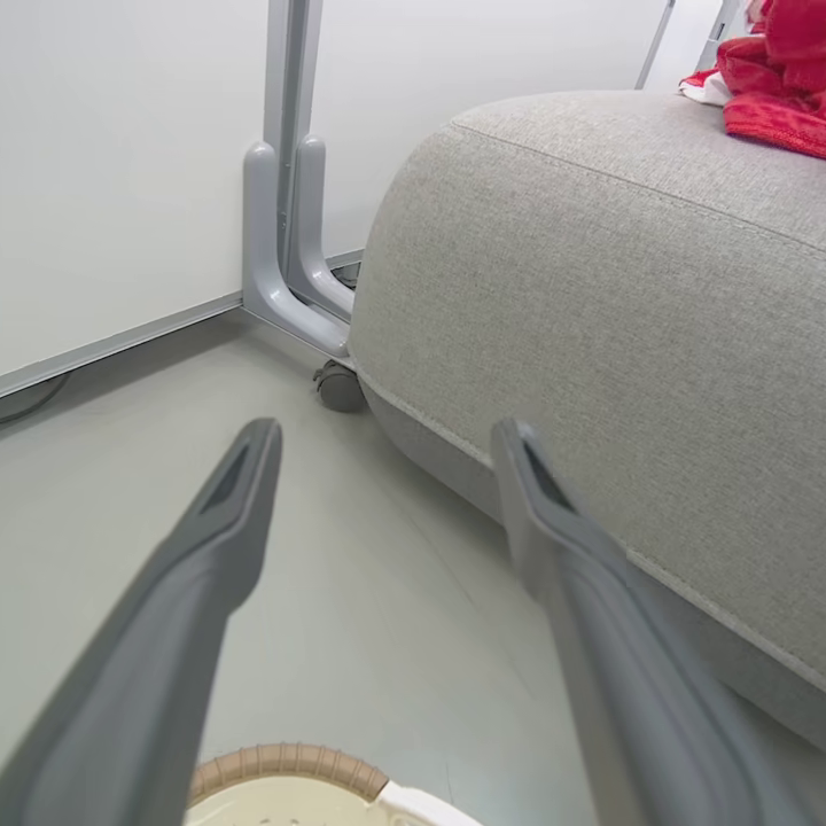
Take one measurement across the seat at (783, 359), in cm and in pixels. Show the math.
Physical span ≈ 32.1 cm
Opposite edges: (721, 668), (824, 162)
Apparent span = sqrt((824 - 721)^2 + (668 - 162)^2) = 516 px
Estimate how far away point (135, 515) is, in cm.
48.0
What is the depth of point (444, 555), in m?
0.499
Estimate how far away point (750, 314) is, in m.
0.285
